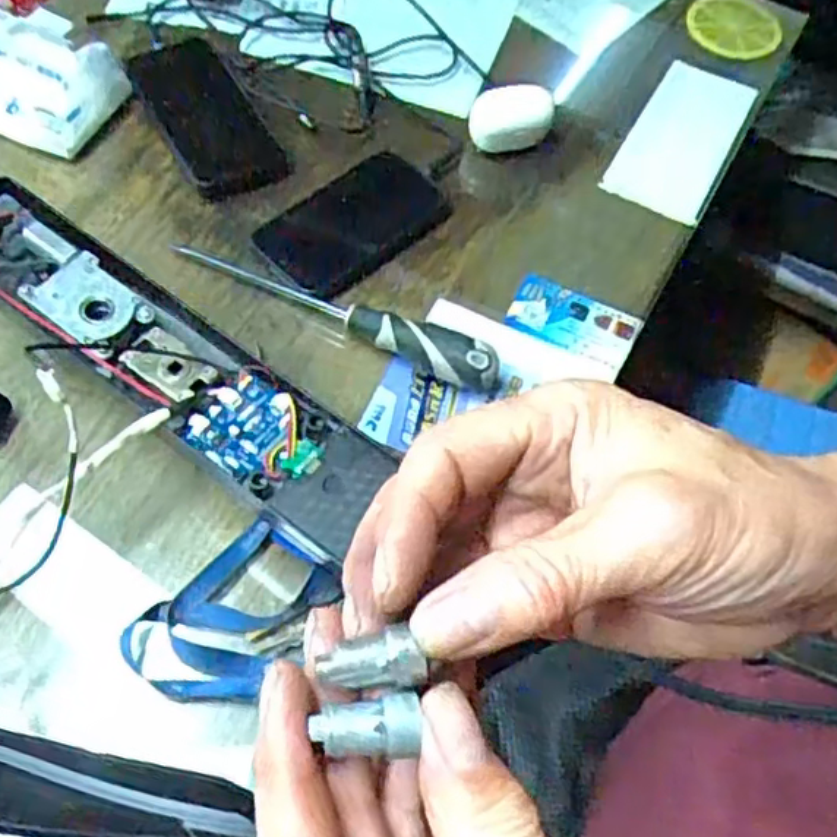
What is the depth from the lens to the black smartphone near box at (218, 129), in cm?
65.8
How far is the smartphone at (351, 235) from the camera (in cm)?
62.4
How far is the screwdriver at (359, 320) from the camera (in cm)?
57.9
